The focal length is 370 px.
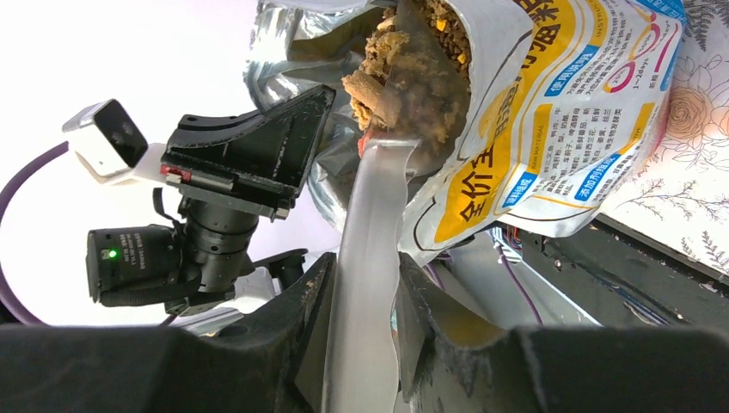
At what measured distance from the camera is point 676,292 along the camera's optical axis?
322 millimetres

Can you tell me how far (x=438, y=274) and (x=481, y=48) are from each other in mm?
789

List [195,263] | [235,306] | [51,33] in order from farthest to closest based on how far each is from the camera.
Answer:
1. [51,33]
2. [235,306]
3. [195,263]

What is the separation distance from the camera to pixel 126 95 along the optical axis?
658mm

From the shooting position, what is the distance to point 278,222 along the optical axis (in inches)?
32.00

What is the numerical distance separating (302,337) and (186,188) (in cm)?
22.9

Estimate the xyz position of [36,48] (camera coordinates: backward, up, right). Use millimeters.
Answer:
(-602, 265, -542)

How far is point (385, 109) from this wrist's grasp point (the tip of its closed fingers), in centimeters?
6.1

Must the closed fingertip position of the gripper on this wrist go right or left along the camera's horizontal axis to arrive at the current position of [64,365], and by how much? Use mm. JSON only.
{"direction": "left", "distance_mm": 25}

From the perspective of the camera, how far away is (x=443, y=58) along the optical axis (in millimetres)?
160

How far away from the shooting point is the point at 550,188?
234 millimetres

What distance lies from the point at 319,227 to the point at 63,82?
0.532 metres

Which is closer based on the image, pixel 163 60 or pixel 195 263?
pixel 195 263

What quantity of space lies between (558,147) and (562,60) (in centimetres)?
5.0

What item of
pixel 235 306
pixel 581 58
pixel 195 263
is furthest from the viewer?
pixel 235 306

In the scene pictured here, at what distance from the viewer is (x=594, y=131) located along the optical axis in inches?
8.35

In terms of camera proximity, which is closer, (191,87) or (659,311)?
(659,311)

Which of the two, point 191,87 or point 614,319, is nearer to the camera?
point 614,319

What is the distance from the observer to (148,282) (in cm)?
29.1

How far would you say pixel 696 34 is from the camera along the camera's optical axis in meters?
0.252

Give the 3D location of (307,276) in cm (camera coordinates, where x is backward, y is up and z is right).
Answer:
(-10.9, -1.9, -1.8)

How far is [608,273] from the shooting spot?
1.300 ft

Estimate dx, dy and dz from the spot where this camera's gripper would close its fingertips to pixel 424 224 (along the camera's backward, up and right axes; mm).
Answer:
(-50, 11, 31)

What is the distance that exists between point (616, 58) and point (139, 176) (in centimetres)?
30.9

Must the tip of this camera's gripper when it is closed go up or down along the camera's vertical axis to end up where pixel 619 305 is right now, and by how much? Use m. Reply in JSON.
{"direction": "down", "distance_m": 0.082}

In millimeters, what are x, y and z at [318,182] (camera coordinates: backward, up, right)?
(-259, 19, -34)

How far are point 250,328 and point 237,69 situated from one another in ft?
2.334
